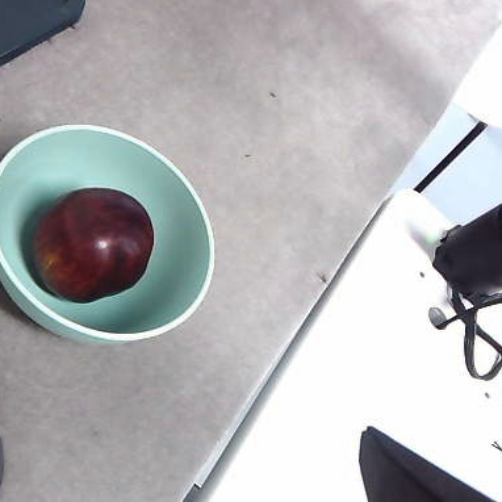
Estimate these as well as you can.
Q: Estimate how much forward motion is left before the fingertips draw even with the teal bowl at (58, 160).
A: The teal bowl at (58, 160): 23.0 cm.
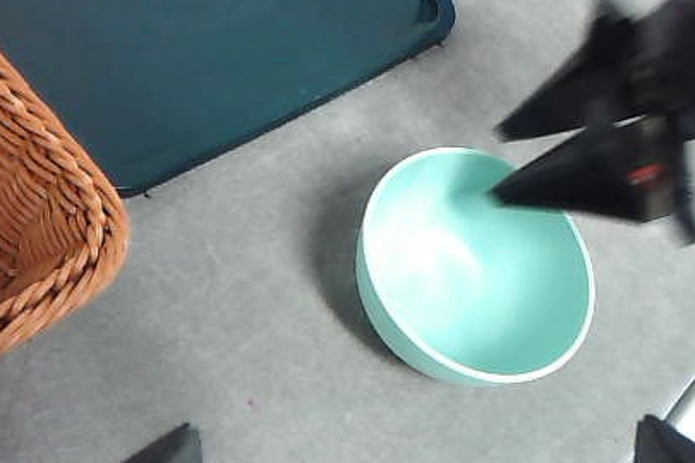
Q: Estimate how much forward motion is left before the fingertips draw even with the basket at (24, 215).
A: The basket at (24, 215): 19.0 cm.
